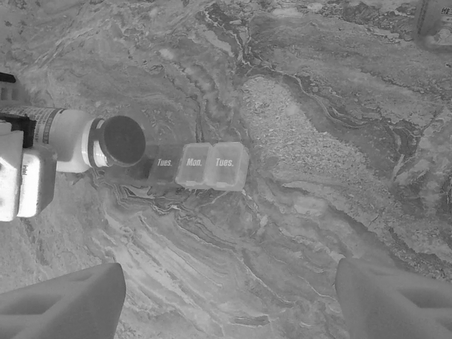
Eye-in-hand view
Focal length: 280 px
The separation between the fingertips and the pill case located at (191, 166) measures 0.15 m.
